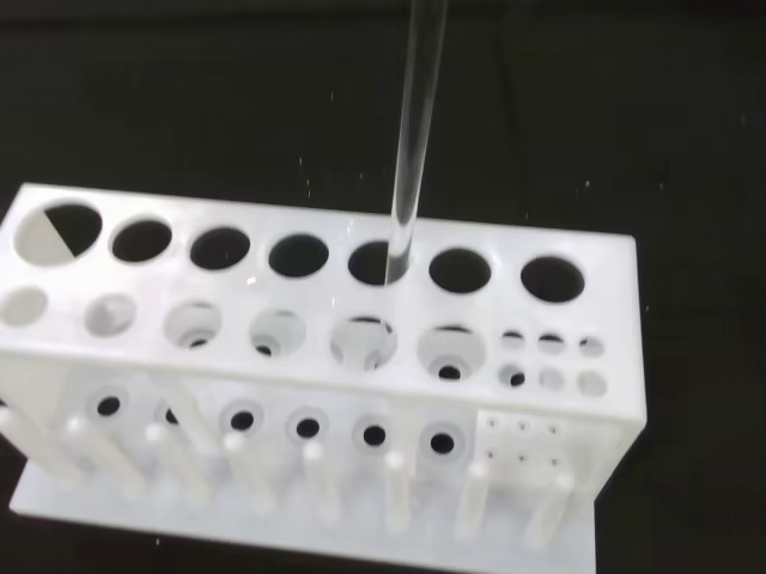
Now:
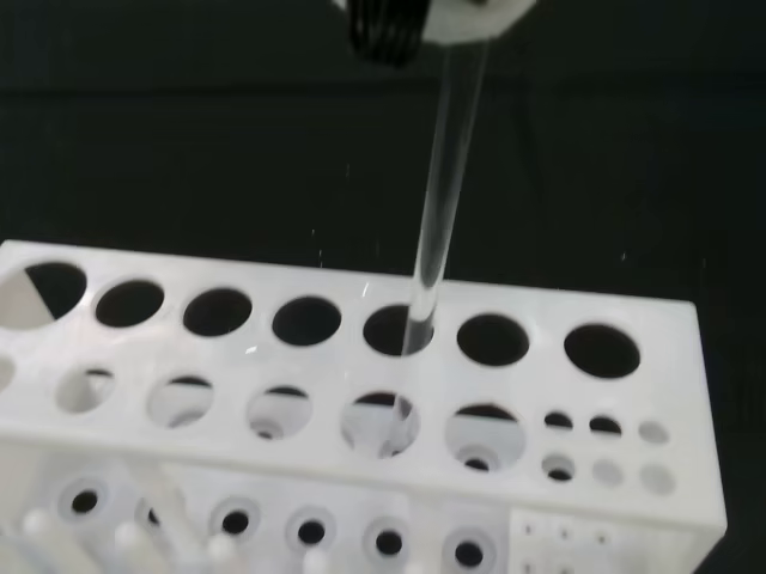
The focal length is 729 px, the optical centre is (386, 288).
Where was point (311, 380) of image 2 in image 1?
[304, 307]
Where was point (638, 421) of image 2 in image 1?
[579, 338]
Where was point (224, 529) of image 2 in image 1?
[232, 425]
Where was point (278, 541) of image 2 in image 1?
[280, 435]
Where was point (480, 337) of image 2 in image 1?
[455, 257]
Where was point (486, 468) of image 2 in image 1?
[456, 374]
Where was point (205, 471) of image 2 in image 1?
[213, 380]
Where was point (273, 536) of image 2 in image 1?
[275, 433]
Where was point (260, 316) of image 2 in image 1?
[257, 251]
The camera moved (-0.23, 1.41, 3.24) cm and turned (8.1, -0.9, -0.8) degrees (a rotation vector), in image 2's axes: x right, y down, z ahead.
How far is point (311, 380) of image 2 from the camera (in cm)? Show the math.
Match in image 1: (304, 307)
Lens distortion: small
Corrected for the turn = (304, 307) rotated by (-8.1, 0.9, 0.8) degrees = (314, 410)
Disparity in y = 410 - 380 = 30 px
Pixels from centre = 410 - 288 = 122 px
Depth = (focal length × move down - pixels from centre × move ahead) / disparity = (729 × 1.41 - 122 × 3.24) / 30 = (1027.89 - 395.28) / 30 = 632.61 / 30 = 21.1 cm
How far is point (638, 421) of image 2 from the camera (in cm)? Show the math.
Match in image 1: (579, 338)
Lens distortion: small
Corrected for the turn = (579, 338) rotated by (-8.1, 0.9, 0.8) degrees = (594, 447)
Disparity in x = 594 - 638 = -44 px
Pixels from centre = 594 - 386 = 208 px
Depth = (focal length × move right - pixels from centre × move ahead) / disparity = (729 × (-0.23) - 208 × 3.24) / (-44) = (-167.67 - 673.92) / (-44) = -841.59 / (-44) = 19.1 cm
